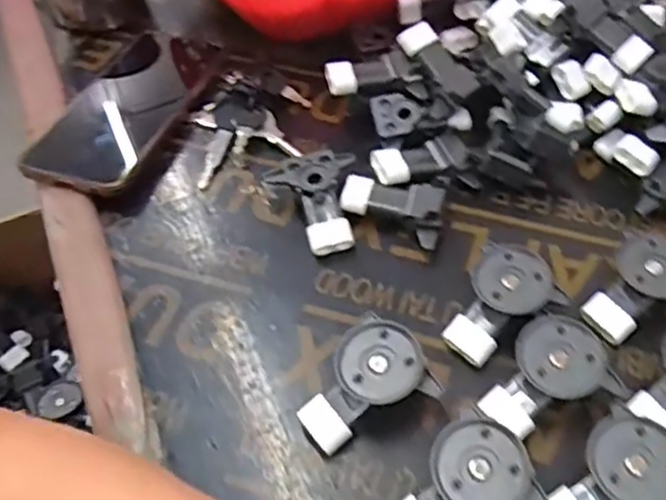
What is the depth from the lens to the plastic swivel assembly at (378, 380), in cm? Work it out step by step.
Edge pixels: (296, 413), (421, 346)
Physical span across the line of sight ≈ 7.2 cm
Span in the image = √((421 - 296)² + (413 - 346)²) = 142 px
Focal length ≈ 690 px
Distance from the camera = focal length · physical span / span in the image = 690 · 7.2 / 142 = 35.0 cm
